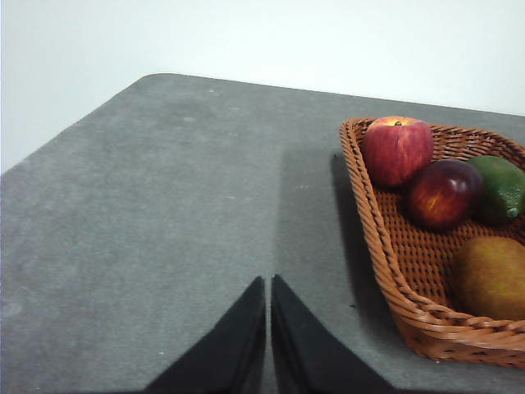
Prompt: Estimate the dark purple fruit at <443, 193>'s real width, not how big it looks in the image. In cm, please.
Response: 6.7 cm

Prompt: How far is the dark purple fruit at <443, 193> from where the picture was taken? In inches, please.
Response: 12.3 in

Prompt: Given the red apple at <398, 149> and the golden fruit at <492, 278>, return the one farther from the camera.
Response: the red apple

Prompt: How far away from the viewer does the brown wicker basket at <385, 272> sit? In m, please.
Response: 0.212 m

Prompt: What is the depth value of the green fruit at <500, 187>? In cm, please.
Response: 33.1 cm

